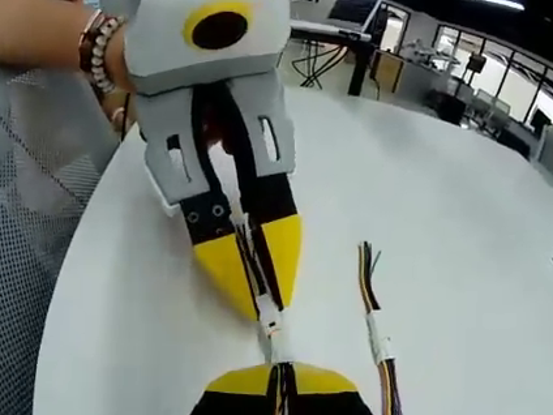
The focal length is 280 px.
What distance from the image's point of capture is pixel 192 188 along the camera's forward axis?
131mm

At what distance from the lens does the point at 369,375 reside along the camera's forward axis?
0.131 meters

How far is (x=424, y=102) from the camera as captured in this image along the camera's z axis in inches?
164.70

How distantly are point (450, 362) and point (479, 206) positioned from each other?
0.262m

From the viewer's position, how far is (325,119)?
425 mm

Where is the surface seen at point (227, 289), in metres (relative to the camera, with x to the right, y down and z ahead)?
(-0.024, 0.040, 0.129)

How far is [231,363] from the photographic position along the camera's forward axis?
0.420ft

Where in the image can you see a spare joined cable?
[377, 342]

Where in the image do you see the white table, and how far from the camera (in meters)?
(475, 253), 0.231 meters

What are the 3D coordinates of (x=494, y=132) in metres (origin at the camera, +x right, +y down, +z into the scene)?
(3.616, -1.412, 3.440)

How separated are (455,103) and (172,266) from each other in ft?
16.317

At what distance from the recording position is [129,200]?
215mm

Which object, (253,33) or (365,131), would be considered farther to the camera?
(365,131)

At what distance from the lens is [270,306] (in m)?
0.141

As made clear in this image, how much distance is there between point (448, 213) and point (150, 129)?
306 millimetres

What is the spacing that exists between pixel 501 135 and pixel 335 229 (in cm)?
480.3

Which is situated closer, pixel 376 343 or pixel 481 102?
pixel 376 343

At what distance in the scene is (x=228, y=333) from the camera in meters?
0.142

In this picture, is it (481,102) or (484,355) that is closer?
(484,355)
